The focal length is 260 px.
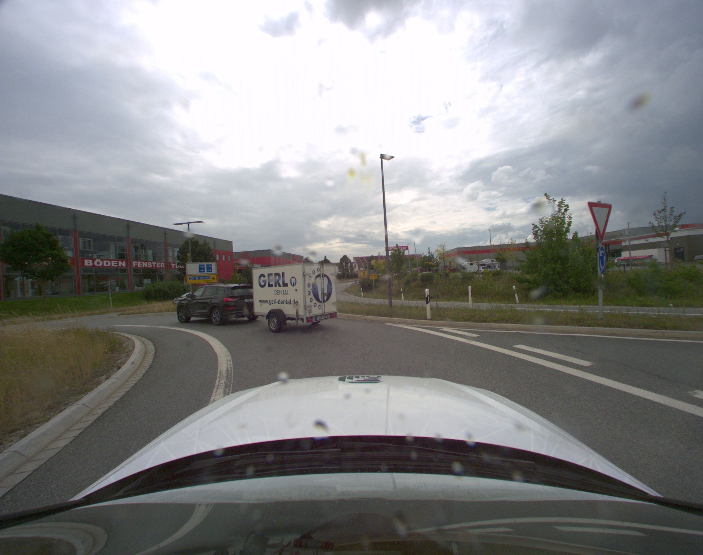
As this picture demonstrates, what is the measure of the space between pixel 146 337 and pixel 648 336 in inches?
526

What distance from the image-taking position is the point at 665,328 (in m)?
5.87

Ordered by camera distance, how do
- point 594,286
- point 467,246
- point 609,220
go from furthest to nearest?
point 467,246, point 594,286, point 609,220

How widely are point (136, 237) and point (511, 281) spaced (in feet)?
168

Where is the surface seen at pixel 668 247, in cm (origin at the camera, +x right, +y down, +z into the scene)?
(5201, -474, 4377)

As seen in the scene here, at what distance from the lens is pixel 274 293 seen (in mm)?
8466

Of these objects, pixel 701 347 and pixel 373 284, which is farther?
pixel 373 284

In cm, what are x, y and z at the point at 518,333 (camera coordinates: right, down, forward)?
(392, 137, 637)

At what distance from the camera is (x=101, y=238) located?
4016 cm

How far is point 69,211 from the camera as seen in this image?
1284 inches

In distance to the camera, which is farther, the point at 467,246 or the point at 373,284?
the point at 467,246

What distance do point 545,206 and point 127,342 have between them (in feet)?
79.7

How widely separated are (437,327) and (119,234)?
160ft

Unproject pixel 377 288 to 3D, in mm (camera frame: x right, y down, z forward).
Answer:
(3480, 1989, 43644)

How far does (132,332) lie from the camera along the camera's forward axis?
9.69m

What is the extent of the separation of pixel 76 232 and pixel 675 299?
181 feet

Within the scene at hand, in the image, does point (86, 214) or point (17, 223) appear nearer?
point (17, 223)

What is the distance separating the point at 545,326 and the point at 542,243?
14514 millimetres

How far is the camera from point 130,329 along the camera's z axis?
1064 centimetres

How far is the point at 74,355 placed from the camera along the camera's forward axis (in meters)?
4.86

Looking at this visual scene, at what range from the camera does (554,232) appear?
18.5 metres

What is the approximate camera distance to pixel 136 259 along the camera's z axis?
4481 cm

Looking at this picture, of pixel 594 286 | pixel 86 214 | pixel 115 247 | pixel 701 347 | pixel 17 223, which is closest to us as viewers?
pixel 701 347
